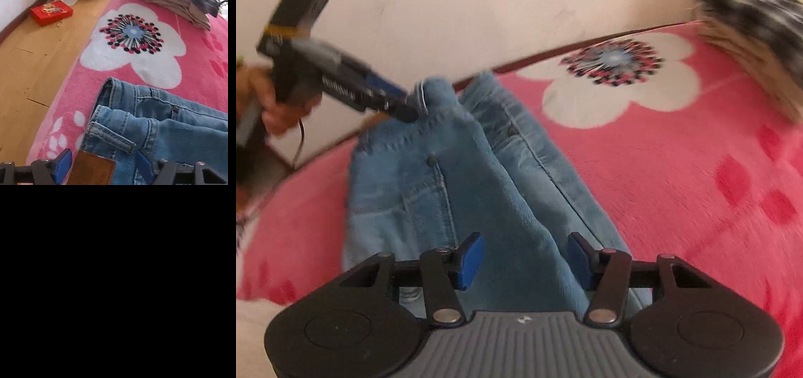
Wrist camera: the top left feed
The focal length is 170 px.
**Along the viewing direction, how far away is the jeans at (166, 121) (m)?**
0.202 m.

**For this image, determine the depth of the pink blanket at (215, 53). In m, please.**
0.408 m.

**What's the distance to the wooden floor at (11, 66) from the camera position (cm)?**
79.7 cm.

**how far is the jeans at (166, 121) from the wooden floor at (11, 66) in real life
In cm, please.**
87.9 cm.

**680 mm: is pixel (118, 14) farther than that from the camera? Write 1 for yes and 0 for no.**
0

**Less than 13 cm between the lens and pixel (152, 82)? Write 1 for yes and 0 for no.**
0

